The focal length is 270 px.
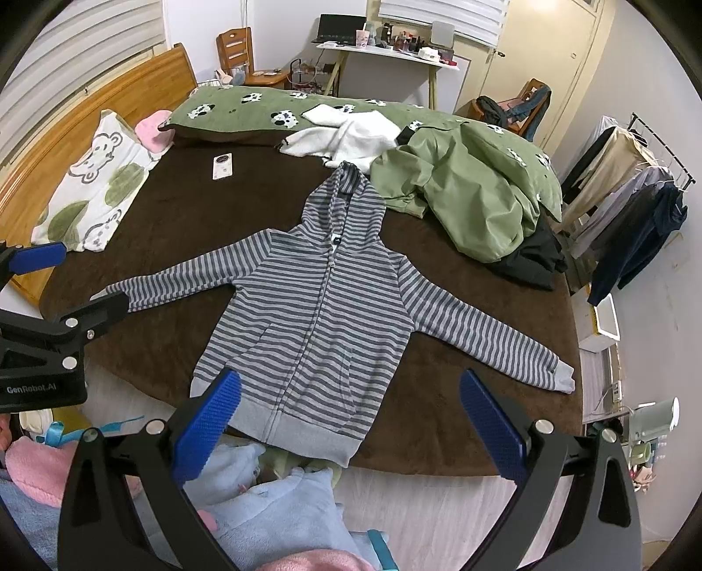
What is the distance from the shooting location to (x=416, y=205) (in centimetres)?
80.8

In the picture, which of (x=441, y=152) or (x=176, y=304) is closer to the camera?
(x=176, y=304)

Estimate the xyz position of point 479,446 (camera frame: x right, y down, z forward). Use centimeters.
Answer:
(28.6, 33.5, 47.6)

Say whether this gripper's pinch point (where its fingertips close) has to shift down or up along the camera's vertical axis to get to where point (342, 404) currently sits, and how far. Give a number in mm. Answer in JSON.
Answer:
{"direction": "down", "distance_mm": 182}

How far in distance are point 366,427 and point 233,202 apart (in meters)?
0.758

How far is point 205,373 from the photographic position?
49.7 centimetres

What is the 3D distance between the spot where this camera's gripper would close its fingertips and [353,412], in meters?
0.419

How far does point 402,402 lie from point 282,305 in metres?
0.343

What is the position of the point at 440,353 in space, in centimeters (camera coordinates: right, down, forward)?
(20.9, 13.9, 58.9)

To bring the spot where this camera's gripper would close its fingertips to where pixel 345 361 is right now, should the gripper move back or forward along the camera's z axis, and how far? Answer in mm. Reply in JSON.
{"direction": "forward", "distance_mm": 424}

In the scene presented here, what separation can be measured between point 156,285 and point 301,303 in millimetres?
412

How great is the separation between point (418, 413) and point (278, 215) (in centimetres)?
65.7

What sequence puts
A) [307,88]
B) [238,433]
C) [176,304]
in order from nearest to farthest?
1. [238,433]
2. [176,304]
3. [307,88]

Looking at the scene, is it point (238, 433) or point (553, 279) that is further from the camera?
point (553, 279)

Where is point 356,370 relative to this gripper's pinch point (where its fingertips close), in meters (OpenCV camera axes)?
(0.014, 0.125, 0.422)

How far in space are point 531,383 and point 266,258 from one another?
76.0 cm

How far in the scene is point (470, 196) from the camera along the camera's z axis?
0.721 metres

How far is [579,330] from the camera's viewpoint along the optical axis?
106.5 centimetres

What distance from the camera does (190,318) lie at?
57.9 cm

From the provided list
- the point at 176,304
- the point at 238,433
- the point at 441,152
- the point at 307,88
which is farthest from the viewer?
the point at 307,88

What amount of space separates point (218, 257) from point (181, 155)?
0.681m

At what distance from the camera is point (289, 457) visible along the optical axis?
1.588 ft

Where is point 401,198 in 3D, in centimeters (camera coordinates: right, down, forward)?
(16.6, -30.3, 81.8)

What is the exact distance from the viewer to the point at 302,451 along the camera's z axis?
0.455m

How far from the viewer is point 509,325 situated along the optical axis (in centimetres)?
63.7

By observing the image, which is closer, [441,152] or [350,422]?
[350,422]

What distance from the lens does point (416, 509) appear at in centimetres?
69.4
